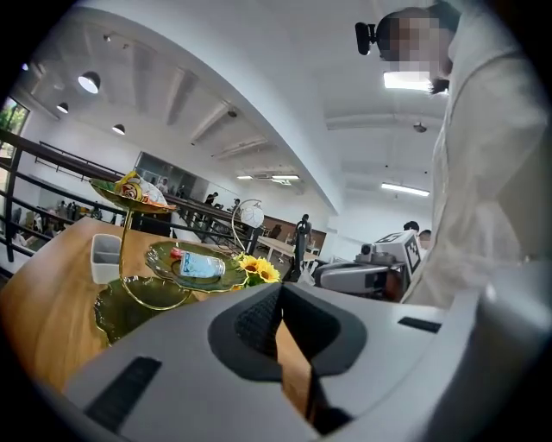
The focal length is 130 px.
Give the depth of the surface at column 266, row 151 relative to the camera. Answer in meters. Just the number.
4.10
Give the depth of the surface at column 354, row 222 relative to the camera. Answer in meters. Just the number.
3.98
Give the depth of the surface at column 377, row 284 relative to the camera. Answer in meters. Just the number.
0.14
Give the depth of the surface at column 347, row 121 relative to the camera. Answer in meters. Just the number.
2.04
Give the depth of the surface at column 341, row 170 relative to the camera. Answer in meters. Just the number.
3.48
